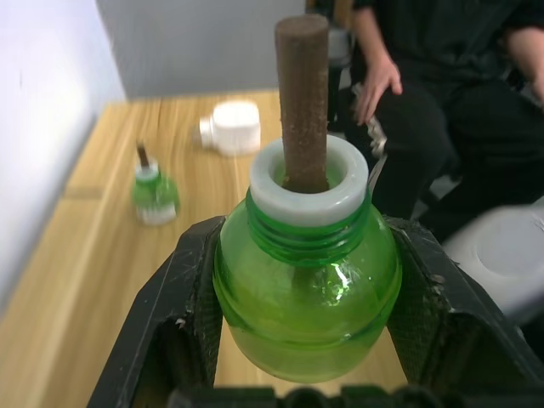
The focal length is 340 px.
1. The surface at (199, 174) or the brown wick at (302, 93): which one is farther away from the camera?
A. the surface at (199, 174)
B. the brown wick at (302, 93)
A
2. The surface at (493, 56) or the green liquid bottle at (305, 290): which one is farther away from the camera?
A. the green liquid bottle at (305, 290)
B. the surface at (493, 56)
B
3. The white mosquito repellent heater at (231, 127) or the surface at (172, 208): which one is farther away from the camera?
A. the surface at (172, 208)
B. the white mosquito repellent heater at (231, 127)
B
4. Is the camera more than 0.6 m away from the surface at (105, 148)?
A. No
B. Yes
A
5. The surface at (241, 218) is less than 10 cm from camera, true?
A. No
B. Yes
B
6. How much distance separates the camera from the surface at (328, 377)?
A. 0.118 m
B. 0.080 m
B
